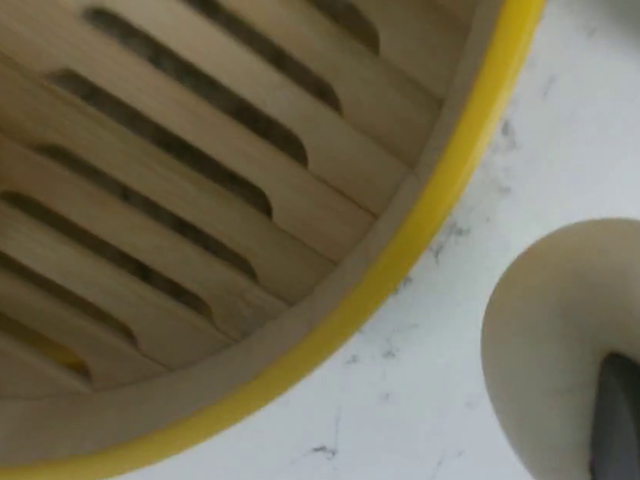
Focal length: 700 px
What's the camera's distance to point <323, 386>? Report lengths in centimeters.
Approx. 19.0 cm.
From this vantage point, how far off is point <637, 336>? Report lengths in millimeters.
Approx. 98 mm.
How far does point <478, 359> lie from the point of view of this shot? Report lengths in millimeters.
Approx. 186 mm.
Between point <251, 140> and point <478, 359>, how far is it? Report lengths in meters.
Approx. 0.088 m.
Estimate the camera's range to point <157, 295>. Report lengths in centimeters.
Approx. 15.9 cm.
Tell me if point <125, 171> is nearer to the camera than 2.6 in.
No.
